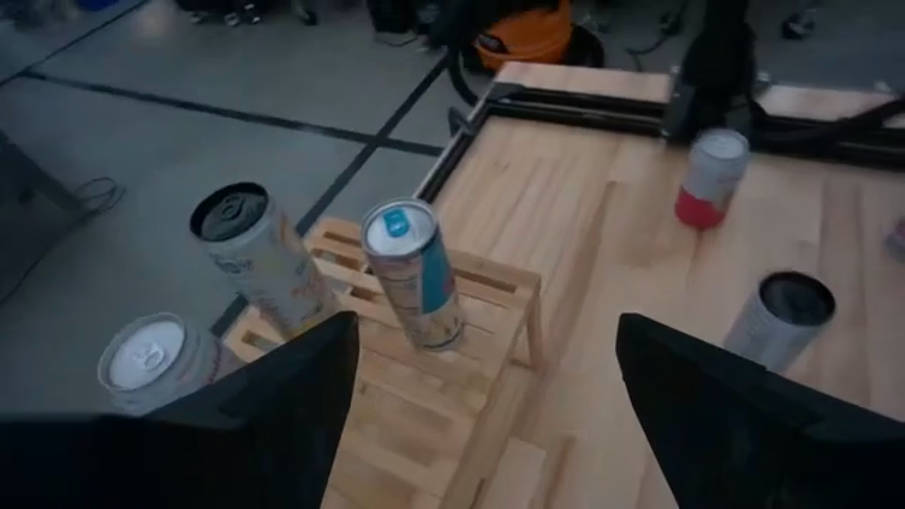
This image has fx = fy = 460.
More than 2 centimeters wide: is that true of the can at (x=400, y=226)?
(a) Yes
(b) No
(a)

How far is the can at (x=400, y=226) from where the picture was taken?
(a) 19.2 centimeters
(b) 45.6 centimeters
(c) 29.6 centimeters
(c)

